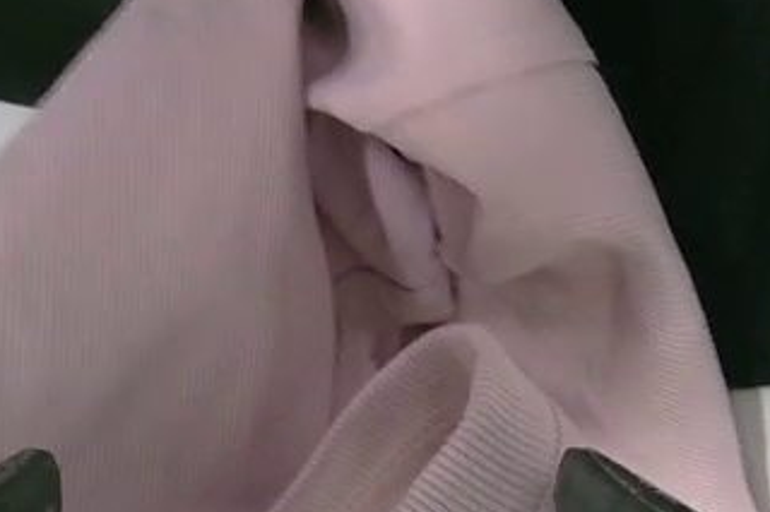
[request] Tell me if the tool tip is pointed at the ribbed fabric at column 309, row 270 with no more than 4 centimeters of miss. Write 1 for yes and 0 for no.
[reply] 1
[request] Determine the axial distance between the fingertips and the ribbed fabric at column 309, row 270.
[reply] Something like 6 centimeters.
